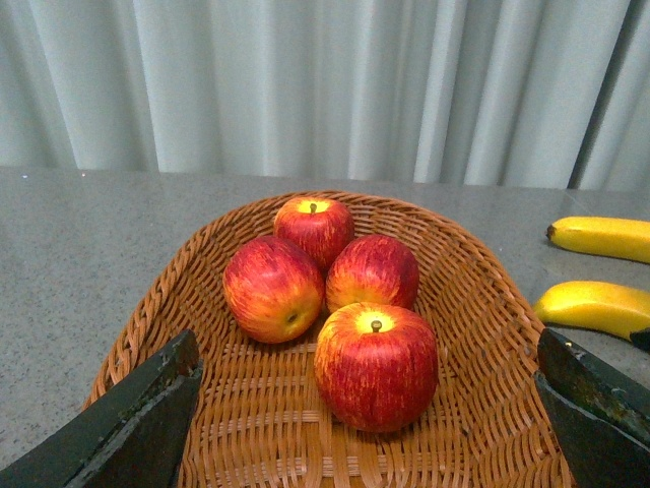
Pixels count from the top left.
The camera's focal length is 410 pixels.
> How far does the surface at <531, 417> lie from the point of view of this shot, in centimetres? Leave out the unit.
20.5
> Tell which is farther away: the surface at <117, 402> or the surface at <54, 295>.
surface at <54, 295>
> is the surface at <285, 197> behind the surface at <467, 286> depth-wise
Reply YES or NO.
YES
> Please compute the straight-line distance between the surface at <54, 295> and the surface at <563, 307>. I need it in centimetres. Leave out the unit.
43.0
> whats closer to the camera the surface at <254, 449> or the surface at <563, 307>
surface at <254, 449>
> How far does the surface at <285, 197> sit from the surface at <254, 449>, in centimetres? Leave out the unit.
22.7
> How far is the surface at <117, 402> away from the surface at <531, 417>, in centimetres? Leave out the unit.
20.3
